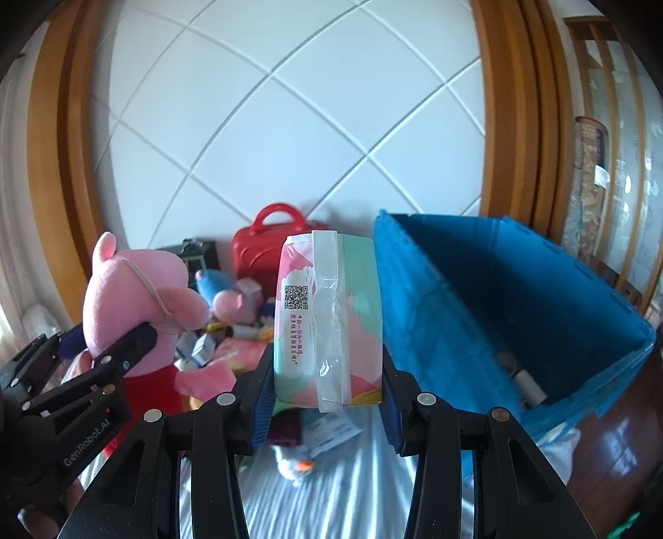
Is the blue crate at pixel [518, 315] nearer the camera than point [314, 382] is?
nope
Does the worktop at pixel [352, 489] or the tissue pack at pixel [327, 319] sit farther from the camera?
the worktop
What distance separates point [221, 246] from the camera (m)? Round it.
approximately 0.85 metres
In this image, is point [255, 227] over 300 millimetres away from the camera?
yep
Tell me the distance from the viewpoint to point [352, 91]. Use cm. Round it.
approximately 63 centimetres
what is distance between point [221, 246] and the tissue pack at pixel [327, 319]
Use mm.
approximately 854 millimetres
